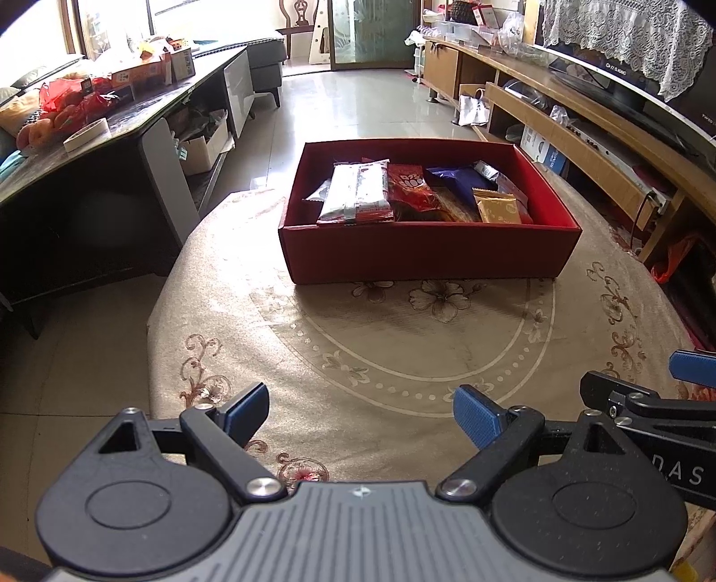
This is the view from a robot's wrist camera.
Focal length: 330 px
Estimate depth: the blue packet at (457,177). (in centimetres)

Its depth is about 33.0 centimetres.

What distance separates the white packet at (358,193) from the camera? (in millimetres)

276 millimetres.

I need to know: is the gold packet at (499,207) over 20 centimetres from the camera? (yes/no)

Yes

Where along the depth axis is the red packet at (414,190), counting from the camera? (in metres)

Estimated at 0.320 metres.

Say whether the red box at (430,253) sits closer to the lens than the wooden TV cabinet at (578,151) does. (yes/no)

Yes

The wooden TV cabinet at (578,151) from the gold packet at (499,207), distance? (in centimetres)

That's roughly 43.9 centimetres.

